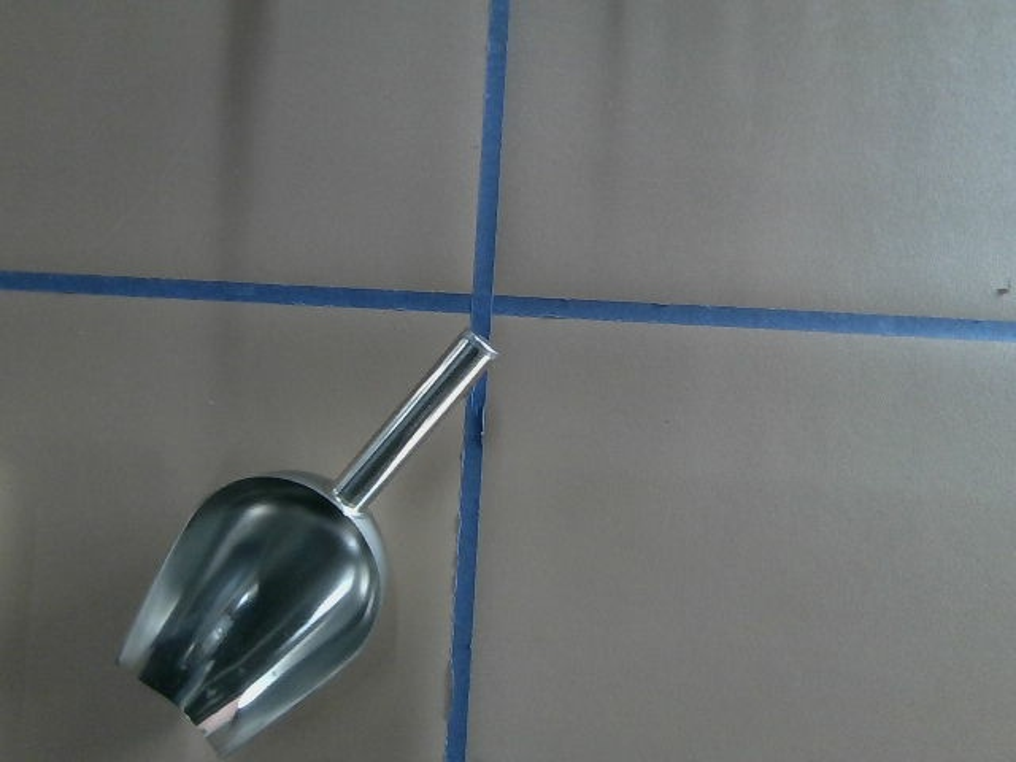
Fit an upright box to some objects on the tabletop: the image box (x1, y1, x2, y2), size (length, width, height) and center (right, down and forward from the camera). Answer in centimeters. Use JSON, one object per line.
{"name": "metal scoop", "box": [117, 332, 497, 754], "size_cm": [22.1, 9.2, 5.5], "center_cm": [-8.4, 6.8, 34.0]}

